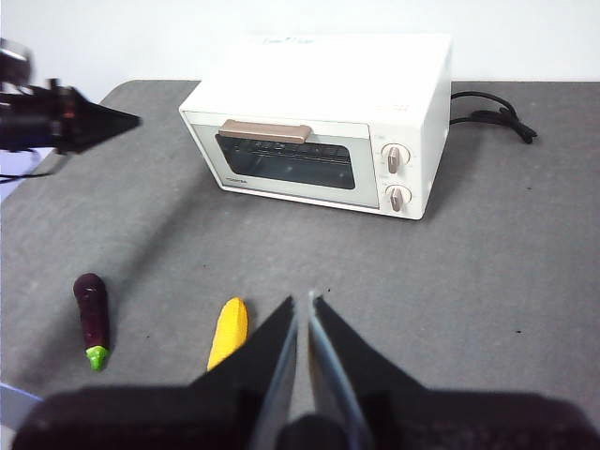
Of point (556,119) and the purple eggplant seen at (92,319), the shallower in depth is the purple eggplant seen at (92,319).
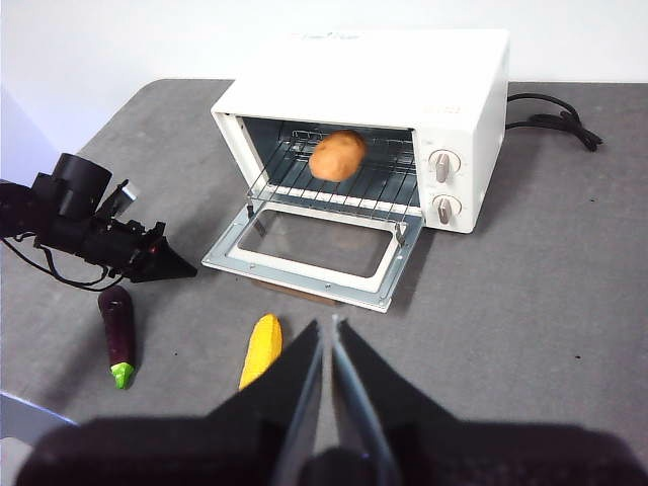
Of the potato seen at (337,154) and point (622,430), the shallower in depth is point (622,430).
